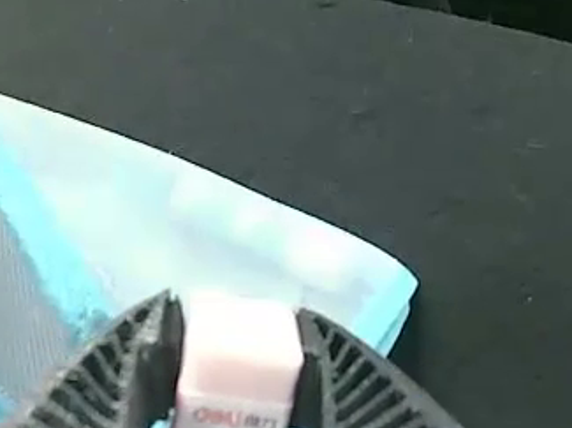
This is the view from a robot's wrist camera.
Of the point at [359, 6] and the point at [231, 393], the camera is farther from the point at [359, 6].
The point at [240, 353] appears at a camera distance of 0.114 m.
The camera's distance to the point at [506, 115] comes out to 0.367 m.
The point at [396, 280] has a depth from the camera of 0.299 m.
The point at [395, 196] is at a depth of 0.329 m.
